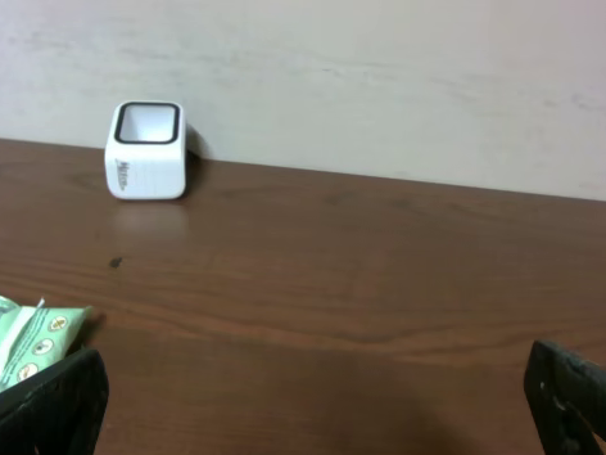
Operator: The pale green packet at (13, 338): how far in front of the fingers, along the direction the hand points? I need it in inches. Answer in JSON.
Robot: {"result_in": 5.5}
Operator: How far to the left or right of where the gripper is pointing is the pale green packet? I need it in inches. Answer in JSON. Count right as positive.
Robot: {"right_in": -7.6}
